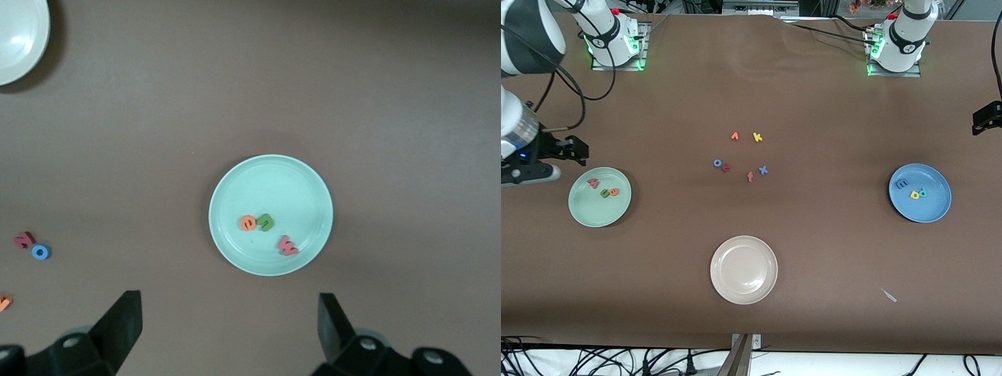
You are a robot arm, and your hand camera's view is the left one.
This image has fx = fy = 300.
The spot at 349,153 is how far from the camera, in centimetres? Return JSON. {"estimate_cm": 49.7}
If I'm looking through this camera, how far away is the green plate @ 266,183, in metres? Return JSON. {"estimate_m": 0.491}
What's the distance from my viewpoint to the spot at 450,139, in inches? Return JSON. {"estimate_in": 19.8}
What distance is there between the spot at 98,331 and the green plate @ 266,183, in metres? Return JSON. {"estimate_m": 0.391}
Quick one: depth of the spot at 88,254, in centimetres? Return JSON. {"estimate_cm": 50.3}
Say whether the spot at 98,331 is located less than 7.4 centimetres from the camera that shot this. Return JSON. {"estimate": false}
